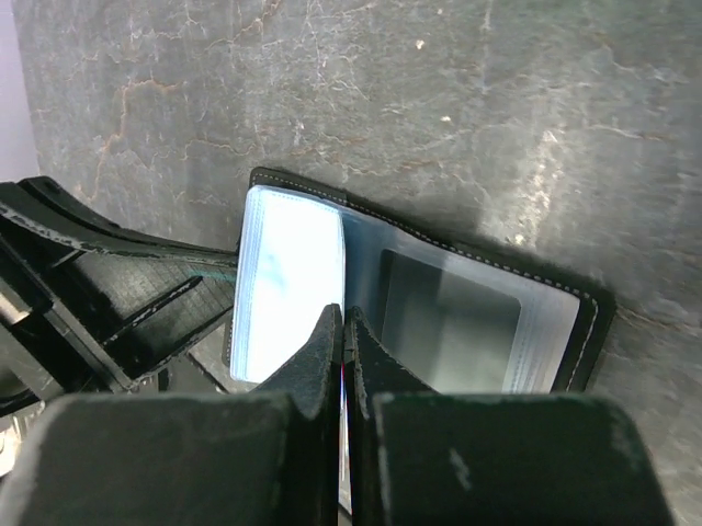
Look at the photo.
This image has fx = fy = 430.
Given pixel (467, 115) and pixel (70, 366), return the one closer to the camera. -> pixel (467, 115)
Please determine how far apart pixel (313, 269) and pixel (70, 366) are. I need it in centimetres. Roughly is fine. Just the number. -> 11
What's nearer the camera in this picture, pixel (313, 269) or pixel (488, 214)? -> pixel (488, 214)
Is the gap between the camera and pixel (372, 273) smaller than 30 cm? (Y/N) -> Y.
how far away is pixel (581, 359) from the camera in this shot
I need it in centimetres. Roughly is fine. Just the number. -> 12
